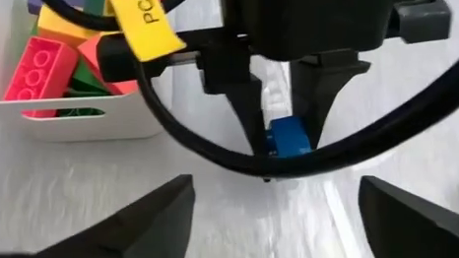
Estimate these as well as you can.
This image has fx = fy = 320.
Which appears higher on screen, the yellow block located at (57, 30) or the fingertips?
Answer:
The yellow block located at (57, 30) is higher in the frame.
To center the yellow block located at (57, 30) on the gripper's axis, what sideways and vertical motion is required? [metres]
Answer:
It's 0.160 m to the left and 0.047 m up in the gripper's frame.
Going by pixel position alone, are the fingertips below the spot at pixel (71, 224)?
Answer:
No.
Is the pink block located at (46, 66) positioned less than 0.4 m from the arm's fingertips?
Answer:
Yes
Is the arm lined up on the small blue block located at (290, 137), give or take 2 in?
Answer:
Yes
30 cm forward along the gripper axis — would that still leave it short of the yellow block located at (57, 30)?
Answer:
No
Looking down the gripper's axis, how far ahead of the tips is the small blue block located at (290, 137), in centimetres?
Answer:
8.7 cm or so.
